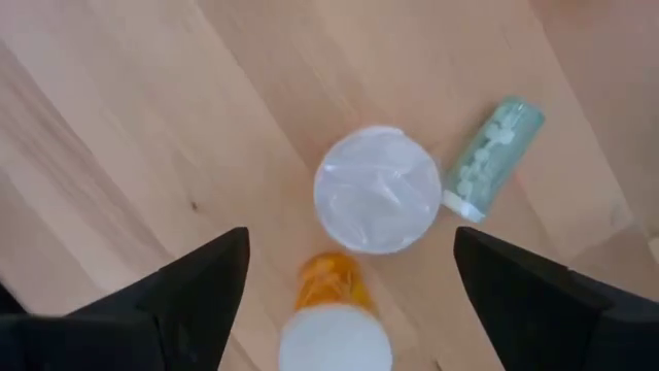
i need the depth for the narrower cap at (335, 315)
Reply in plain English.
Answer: 129 mm, roughly.
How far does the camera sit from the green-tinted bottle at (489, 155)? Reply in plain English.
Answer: The camera is 168 mm from the green-tinted bottle at (489, 155).
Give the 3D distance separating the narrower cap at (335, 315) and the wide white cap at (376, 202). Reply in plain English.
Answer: It comes to 48 mm.
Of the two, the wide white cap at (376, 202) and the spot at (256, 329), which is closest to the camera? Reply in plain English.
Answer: The wide white cap at (376, 202), I think.
